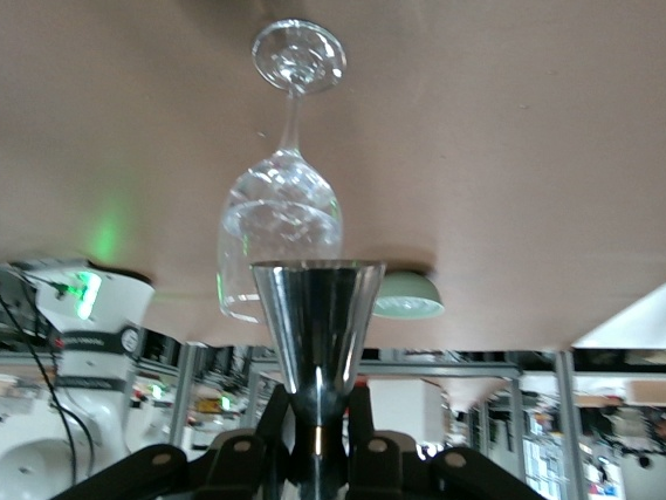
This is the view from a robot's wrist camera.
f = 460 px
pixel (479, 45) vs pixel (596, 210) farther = pixel (596, 210)
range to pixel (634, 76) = 0.33 m
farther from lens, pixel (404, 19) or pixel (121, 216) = pixel (121, 216)
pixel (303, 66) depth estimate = 0.34 m
